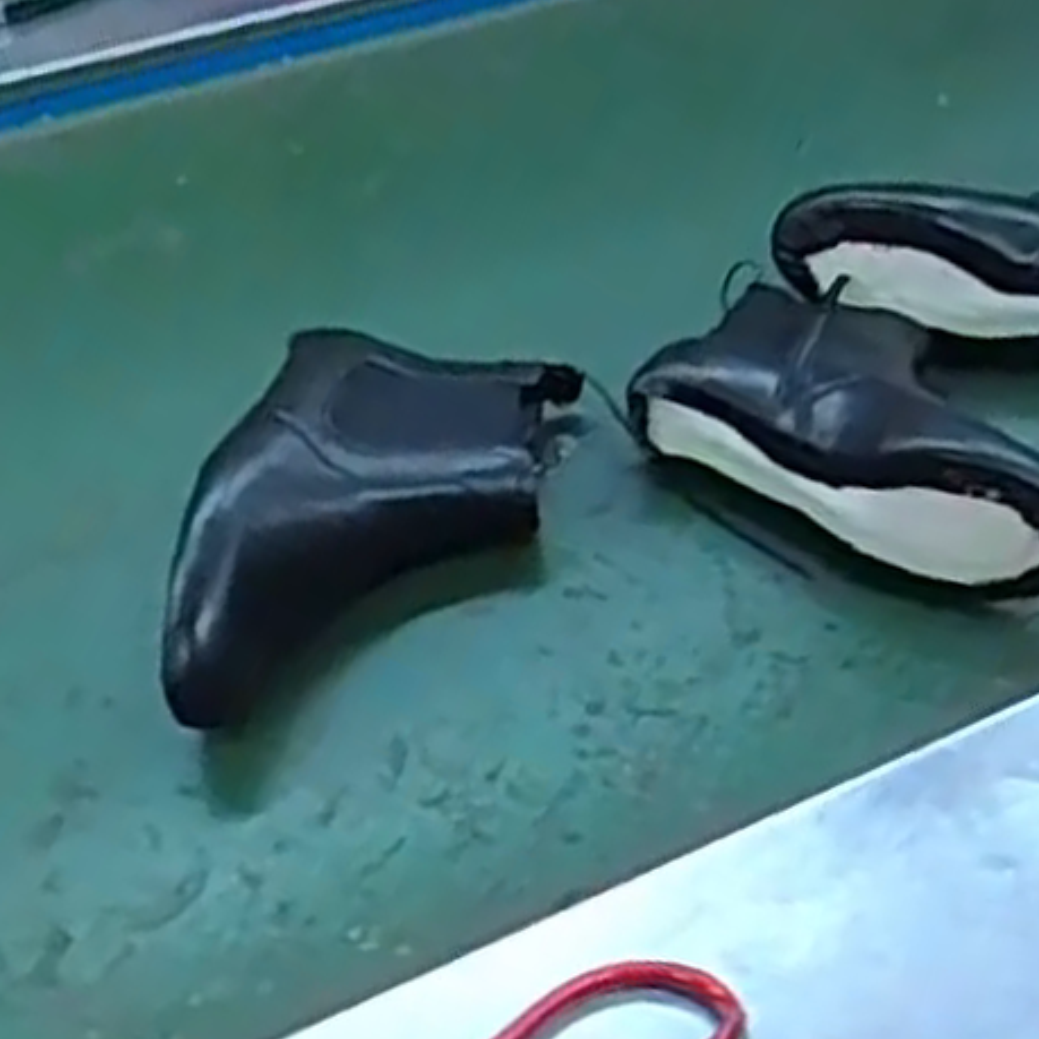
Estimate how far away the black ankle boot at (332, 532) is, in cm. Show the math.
Endpoints: (160, 638), (580, 371)
Real size ≈ 24.4 cm
Apparent size = √((580 - 160)² + (638 - 371)²) = 498 px
Focal length ≈ 1680 px
Depth = focal length · real size / apparent size = 1680 · 24.4 / 498 = 82.3 cm
